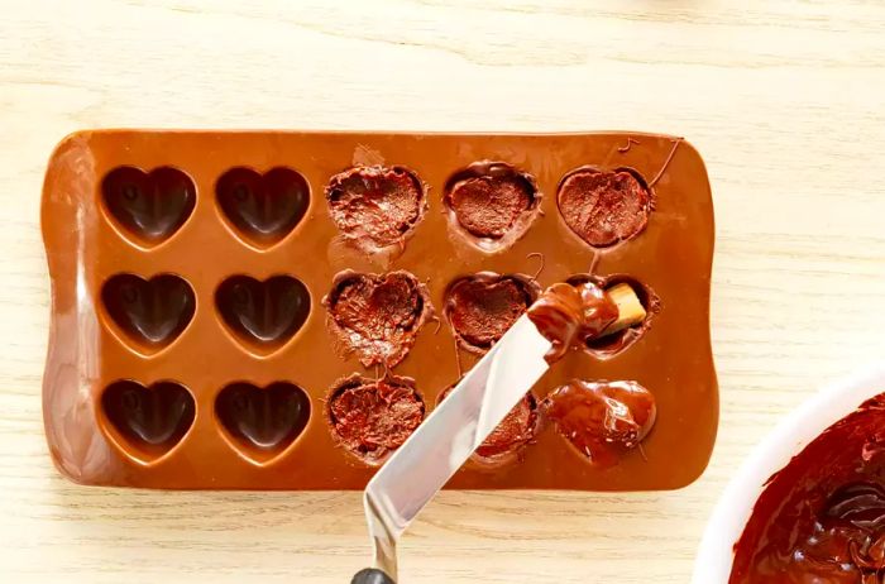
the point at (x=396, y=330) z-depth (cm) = 44.9
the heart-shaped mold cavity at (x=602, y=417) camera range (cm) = 44.1
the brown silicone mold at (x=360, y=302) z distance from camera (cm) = 44.9
